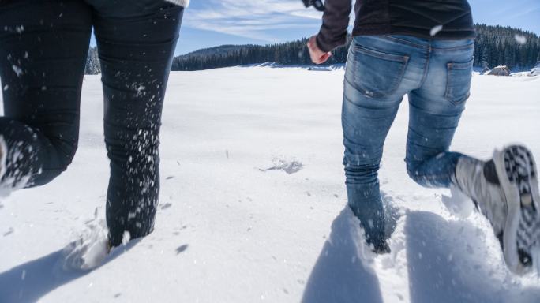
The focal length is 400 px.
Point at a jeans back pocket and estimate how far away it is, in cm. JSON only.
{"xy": [376, 71], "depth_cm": 123.5}
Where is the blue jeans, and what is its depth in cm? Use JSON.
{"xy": [380, 108], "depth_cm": 130.0}
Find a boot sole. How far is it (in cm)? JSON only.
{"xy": [520, 208], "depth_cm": 98.4}
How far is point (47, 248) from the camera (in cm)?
126.7
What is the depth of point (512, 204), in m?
0.992
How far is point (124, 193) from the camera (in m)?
1.250
